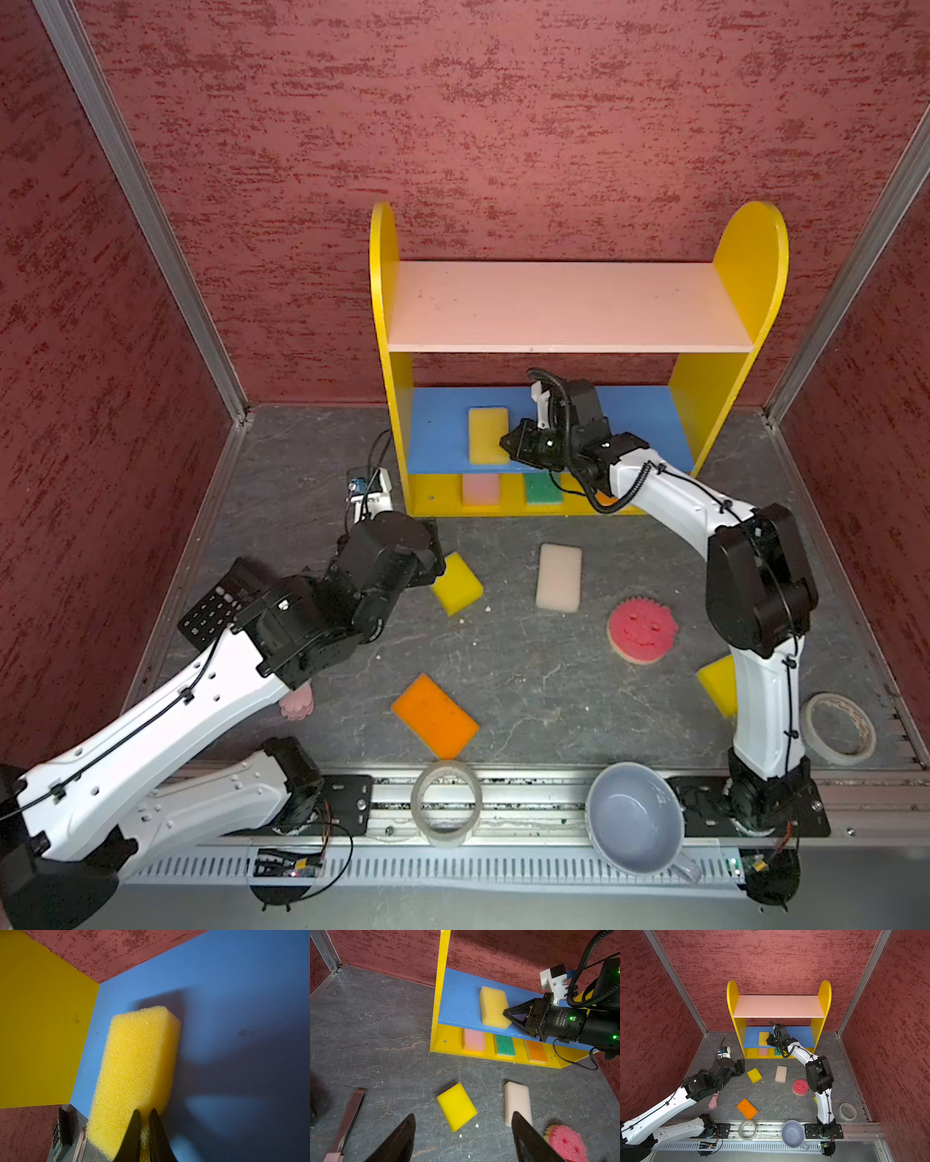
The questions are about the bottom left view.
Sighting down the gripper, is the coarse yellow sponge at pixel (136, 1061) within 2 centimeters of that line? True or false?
false

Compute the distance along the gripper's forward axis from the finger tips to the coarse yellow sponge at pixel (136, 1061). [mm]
23 millimeters

